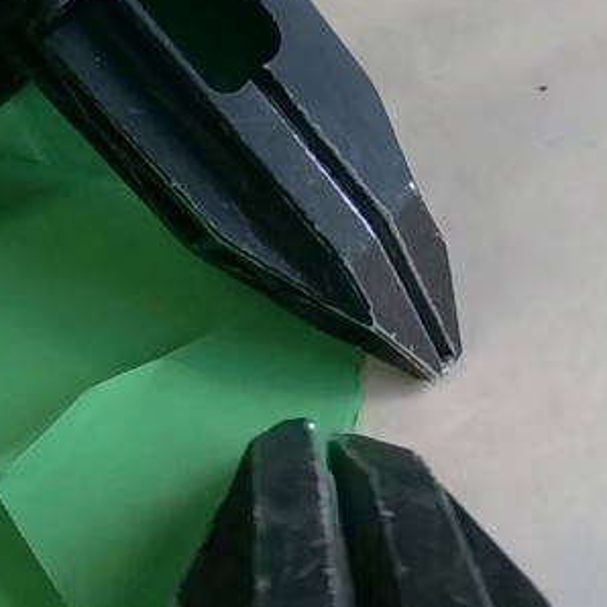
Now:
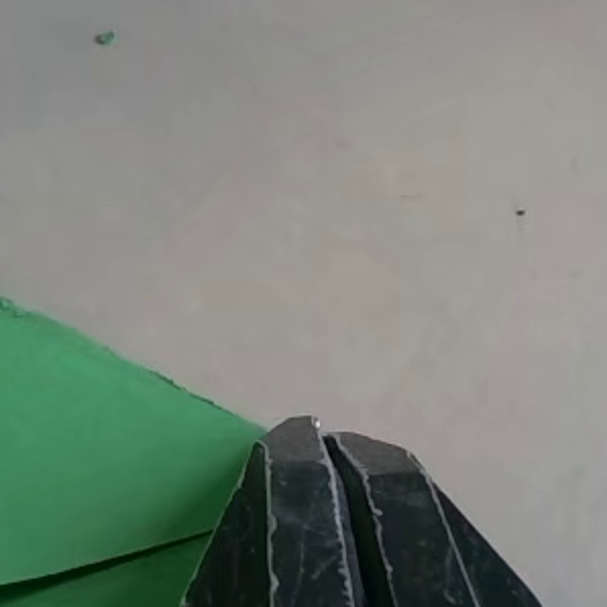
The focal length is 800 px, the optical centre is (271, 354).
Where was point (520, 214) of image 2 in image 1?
[543, 90]
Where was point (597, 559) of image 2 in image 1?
[598, 383]
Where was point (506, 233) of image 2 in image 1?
[529, 107]
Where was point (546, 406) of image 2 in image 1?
[559, 257]
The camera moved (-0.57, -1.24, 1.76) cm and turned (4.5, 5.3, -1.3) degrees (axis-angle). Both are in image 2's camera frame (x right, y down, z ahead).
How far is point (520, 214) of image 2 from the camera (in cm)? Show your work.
Same point in image 1: (543, 90)
Lens distortion: small
With the camera's turn undone = (543, 90) rotated by (-4.5, -5.3, 1.3) degrees = (463, 169)
Parallax in x = 463 - 520 = -57 px
Pixels from centre = 463 - 271 = 192 px
Depth = (focal length * move right - pixels from centre * move ahead) / parallax = (800 * (-0.57) - 192 * 1.76) / (-57) = (-456 - 337.92) / (-57) = -793.92 / (-57) = 13.9 cm
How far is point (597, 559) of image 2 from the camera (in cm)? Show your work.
Same point in image 1: (598, 383)
Lens distortion: small
With the camera's turn undone = (598, 383) rotated by (-4.5, -5.3, 1.3) degrees = (515, 451)
Parallax in y = 451 - 559 = -108 px
Pixels from centre = 451 - 354 = 97 px
Depth = (focal length * move down - pixels from centre * move ahead) / parallax = (800 * (-1.24) - 97 * 1.76) / (-108) = (-992 - 170.72) / (-108) = -1162.72 / (-108) = 10.8 cm
